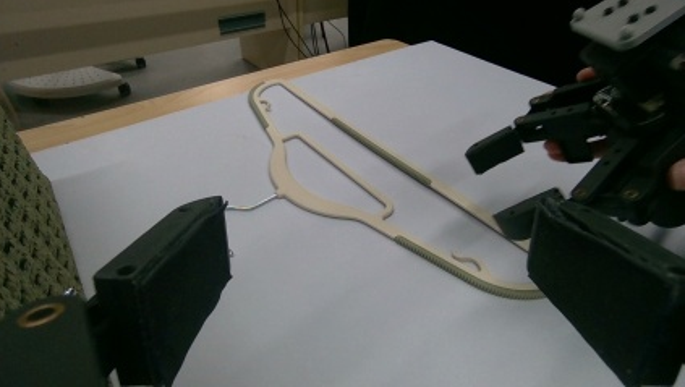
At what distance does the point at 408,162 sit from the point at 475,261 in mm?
124

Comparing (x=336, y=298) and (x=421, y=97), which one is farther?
(x=421, y=97)

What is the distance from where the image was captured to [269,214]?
0.980 ft

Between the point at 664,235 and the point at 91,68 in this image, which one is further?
the point at 91,68

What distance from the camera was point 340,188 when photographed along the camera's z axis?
1.076ft

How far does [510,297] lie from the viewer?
0.25 m

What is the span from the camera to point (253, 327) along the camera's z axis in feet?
0.73

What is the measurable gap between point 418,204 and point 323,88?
0.25m

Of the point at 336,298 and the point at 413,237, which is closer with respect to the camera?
the point at 336,298

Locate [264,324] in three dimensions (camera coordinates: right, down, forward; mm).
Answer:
(-50, 84, 225)

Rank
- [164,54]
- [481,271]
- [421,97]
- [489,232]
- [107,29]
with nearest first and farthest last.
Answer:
[481,271] → [489,232] → [421,97] → [107,29] → [164,54]

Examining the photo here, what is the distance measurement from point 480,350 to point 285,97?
0.36 meters

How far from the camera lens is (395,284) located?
0.25 m

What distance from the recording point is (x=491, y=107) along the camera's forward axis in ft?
1.52

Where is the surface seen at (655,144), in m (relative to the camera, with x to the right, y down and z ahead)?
(0.173, -0.027, 0.193)

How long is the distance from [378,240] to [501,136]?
0.405 feet

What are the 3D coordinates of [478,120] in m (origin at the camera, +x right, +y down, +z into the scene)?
(0.169, -0.091, 0.435)

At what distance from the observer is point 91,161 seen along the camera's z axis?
0.34 meters

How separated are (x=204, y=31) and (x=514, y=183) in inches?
55.07

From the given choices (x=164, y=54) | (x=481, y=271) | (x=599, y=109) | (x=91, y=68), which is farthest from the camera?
(x=164, y=54)

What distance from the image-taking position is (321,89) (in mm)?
480

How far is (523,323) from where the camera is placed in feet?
0.77
